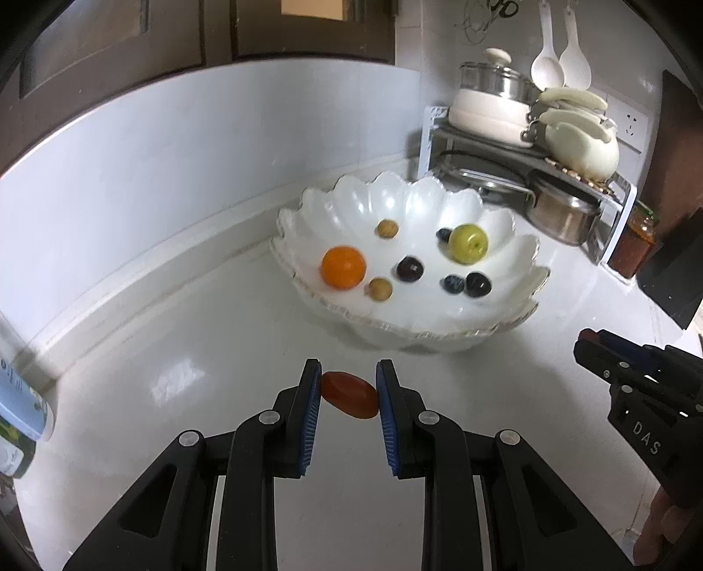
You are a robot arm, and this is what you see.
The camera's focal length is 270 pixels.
Q1. Please compute the straight-line distance between pixel (x=240, y=352) and the red fruit at (x=350, y=394). Measure in meters.
A1. 0.159

Q2. how much further is pixel (x=240, y=352) than the red fruit at (x=350, y=394) from the cam
Measure in meters.
A2. 0.124

Q3. In terms of depth, which comes first from the camera: pixel (x=502, y=349) or pixel (x=458, y=253)?
A3. pixel (x=502, y=349)

Q4. If you measured from the camera, would pixel (x=408, y=154) or pixel (x=306, y=446) be closer?
A4. pixel (x=306, y=446)

Q5. Where along the depth axis is pixel (x=190, y=396), counting from the camera (meters)?
A5. 0.195

Q6. Tell me the distance from the camera to pixel (x=297, y=90). Measure in meters.
A6. 0.275

Q7. Determine the distance from pixel (x=502, y=349) to pixel (x=306, y=446). Measure in meters.
A7. 0.224

